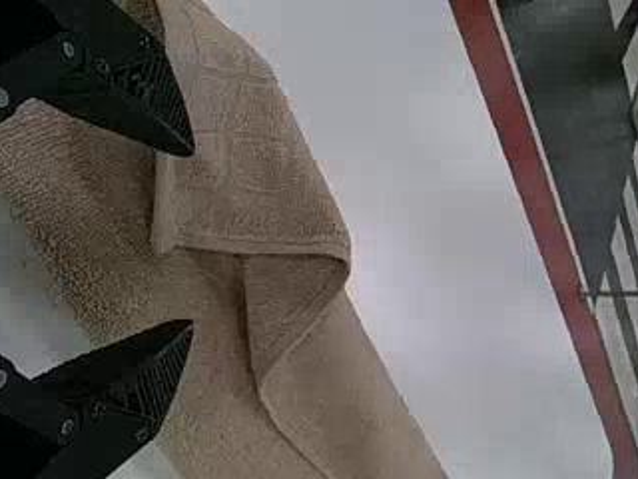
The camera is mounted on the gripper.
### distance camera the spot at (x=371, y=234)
1.1 ft.

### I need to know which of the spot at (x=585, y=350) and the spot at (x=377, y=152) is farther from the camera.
The spot at (x=585, y=350).

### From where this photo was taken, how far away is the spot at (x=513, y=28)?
9.1 ft.

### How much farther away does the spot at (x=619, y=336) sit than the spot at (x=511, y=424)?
11.0 ft.

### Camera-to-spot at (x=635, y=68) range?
19.3 ft.

